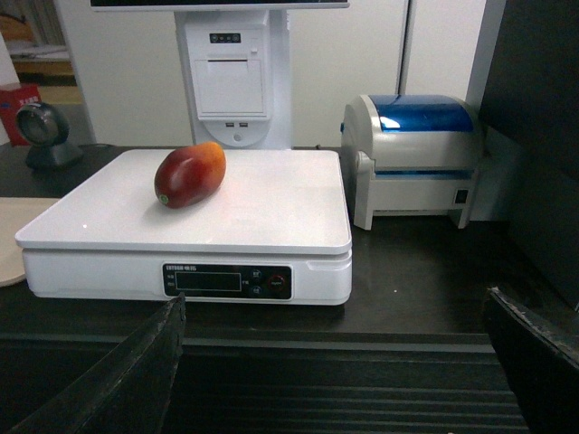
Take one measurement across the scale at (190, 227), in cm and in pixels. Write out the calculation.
Physical size ≈ 35.3 cm
Edges: (23, 227), (350, 227)
Size in the image = 350 − 23 = 327 px
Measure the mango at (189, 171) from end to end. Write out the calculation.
Physical size ≈ 6.6 cm
Edges: (184, 147), (197, 202)
Size in the image = √((197 − 184)² + (202 − 147)²) = 57 px
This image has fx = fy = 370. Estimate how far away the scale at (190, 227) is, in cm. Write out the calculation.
Distance from the camera = focal length × physical size / size in the image = 370 × 35.3 / 327 = 39.9 cm
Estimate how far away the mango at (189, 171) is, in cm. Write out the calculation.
Distance from the camera = focal length × physical size / size in the image = 370 × 6.6 / 57 = 42.8 cm
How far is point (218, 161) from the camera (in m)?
0.448
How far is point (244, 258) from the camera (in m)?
0.367
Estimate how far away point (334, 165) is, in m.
0.545
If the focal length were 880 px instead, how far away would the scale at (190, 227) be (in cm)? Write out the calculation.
Distance from the camera = focal length × physical size / size in the image = 880 × 35.3 / 327 = 95.0 cm
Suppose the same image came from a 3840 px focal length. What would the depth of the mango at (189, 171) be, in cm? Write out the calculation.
Distance from the camera = focal length × physical size / size in the image = 3840 × 6.6 / 57 = 444.6 cm
